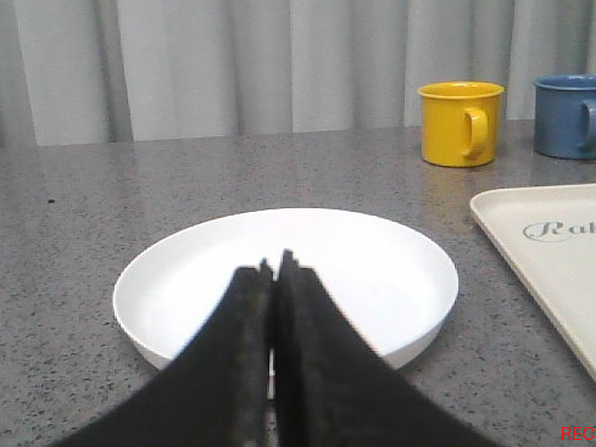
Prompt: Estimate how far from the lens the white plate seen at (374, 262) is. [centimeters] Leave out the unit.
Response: 37.7

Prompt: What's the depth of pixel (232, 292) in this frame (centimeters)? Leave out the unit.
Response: 10.9

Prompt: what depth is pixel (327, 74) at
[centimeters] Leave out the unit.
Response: 69.9

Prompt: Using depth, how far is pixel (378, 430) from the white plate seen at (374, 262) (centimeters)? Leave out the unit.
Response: 31.1

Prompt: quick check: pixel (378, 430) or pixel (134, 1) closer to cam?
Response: pixel (378, 430)

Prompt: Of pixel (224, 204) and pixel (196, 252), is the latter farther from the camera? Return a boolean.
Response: false

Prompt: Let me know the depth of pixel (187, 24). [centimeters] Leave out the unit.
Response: 66.9

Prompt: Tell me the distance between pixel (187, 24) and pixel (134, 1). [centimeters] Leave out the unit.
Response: 6.3

